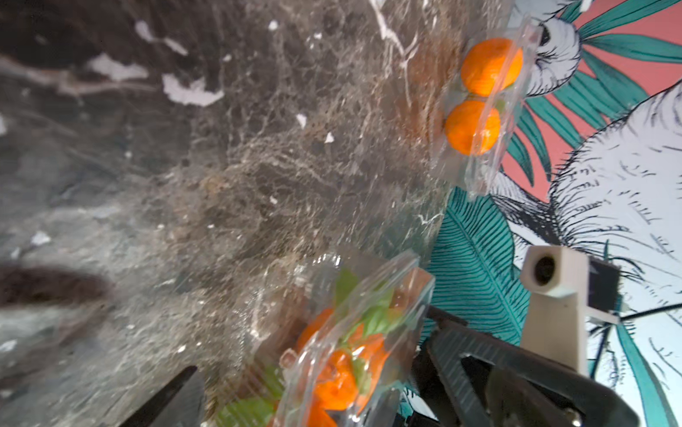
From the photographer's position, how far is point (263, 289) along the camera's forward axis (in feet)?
0.529

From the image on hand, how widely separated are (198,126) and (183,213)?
0.030 m

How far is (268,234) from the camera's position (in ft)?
0.495

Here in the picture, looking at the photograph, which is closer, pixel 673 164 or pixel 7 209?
pixel 7 209

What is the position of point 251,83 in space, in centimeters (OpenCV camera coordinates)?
(-3.5, -4.8, 11.5)

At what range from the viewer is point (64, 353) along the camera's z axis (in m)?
0.088

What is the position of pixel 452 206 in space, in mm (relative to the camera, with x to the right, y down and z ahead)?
(248, -15, 647)

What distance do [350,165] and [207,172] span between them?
0.108 m

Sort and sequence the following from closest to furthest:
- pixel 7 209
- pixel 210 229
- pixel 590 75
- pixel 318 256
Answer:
1. pixel 7 209
2. pixel 210 229
3. pixel 318 256
4. pixel 590 75

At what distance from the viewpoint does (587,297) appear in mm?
172

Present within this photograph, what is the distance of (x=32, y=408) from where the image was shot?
0.086 metres

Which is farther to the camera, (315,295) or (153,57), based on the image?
(315,295)

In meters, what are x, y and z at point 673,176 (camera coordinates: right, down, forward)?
(0.556, -0.057, 0.484)

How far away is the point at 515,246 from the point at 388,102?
505mm

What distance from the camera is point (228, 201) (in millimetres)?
123

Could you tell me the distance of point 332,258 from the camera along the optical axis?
22.0 centimetres

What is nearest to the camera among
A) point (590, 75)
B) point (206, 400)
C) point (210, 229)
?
point (210, 229)

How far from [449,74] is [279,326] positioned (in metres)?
0.307

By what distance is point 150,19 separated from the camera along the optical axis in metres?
0.082

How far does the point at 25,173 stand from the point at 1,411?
0.063 metres

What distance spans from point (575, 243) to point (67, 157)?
692 millimetres

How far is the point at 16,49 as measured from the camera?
0.208 ft
